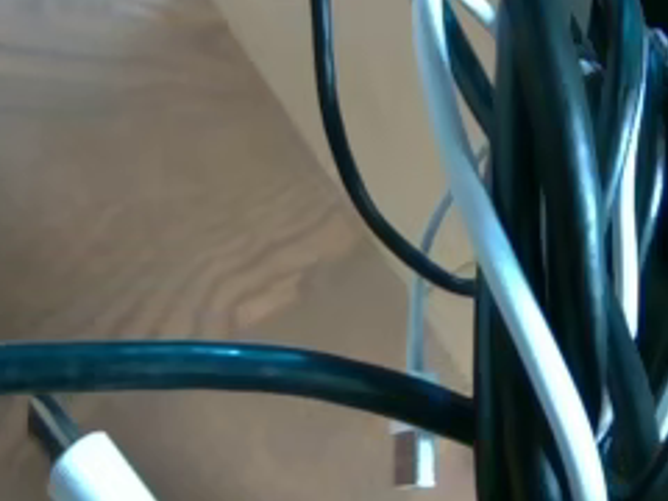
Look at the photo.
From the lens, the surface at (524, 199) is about 95 mm away.
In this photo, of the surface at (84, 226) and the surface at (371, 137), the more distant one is the surface at (371, 137).
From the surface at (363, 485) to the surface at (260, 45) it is 462 mm.
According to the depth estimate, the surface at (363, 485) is 686 mm from the camera.
